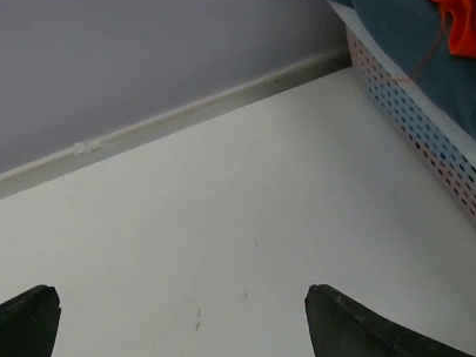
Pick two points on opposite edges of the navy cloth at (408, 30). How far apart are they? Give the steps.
Actual size ≈ 4.2 cm
Endpoints: (389, 54), (432, 3)
Size in the image = √((432 − 389)² + (54 − 3)²) = 67 px
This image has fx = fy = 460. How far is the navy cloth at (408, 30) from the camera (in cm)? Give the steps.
Depth = focal length × actual size / size in the image = 460 × 4.2 / 67 = 28.8 cm
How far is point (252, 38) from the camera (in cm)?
44.2
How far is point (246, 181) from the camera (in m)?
0.417
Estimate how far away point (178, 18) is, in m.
0.397
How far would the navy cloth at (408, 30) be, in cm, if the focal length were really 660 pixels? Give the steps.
Depth = focal length × actual size / size in the image = 660 × 4.2 / 67 = 41.4 cm
